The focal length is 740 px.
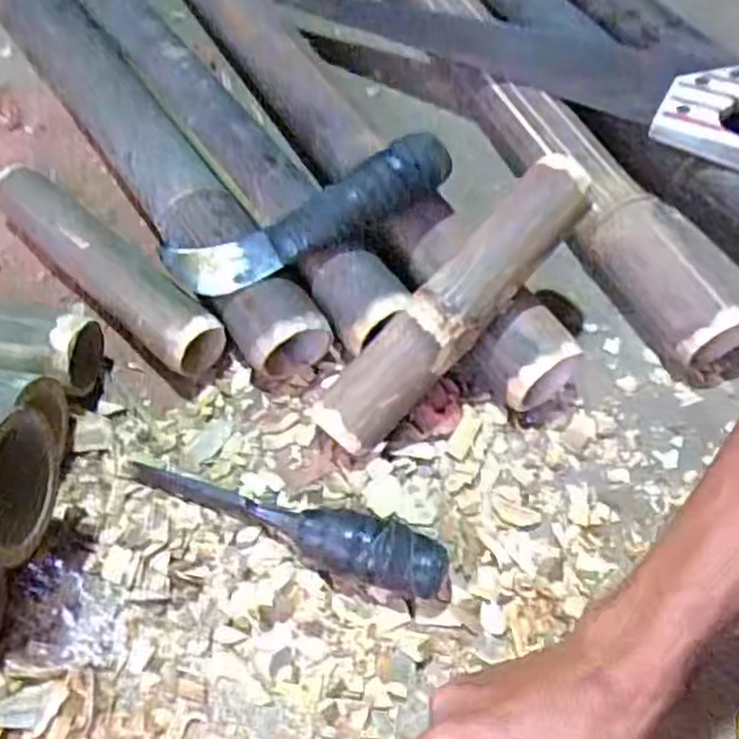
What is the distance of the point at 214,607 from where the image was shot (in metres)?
0.42

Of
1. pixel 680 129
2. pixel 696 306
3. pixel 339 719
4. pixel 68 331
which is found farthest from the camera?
pixel 680 129

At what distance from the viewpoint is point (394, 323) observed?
0.47m

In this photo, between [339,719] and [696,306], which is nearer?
[339,719]

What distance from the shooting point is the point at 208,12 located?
0.73 m

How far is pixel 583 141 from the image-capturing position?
0.59 meters

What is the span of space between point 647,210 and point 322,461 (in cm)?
30.0

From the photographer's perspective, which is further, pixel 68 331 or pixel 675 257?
pixel 675 257

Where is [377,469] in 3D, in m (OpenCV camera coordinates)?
(0.005, 0.064, 0.472)

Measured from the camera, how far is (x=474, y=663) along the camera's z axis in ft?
1.38

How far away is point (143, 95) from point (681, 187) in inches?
17.43

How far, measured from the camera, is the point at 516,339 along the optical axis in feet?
1.58

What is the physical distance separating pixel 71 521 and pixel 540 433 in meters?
0.30

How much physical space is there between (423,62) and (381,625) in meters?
0.50

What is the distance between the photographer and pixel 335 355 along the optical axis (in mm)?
519

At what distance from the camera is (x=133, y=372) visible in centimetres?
50.3

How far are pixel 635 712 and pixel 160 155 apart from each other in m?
0.48

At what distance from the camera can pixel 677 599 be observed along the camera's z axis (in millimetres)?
315

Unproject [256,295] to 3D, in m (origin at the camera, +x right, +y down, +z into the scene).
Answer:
(-0.074, -0.048, 0.480)

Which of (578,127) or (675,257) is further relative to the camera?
(578,127)

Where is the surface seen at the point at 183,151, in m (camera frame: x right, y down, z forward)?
(-0.147, -0.171, 0.572)

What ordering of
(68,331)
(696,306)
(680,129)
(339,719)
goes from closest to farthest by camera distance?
(339,719)
(68,331)
(696,306)
(680,129)

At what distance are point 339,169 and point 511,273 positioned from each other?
7.61 inches
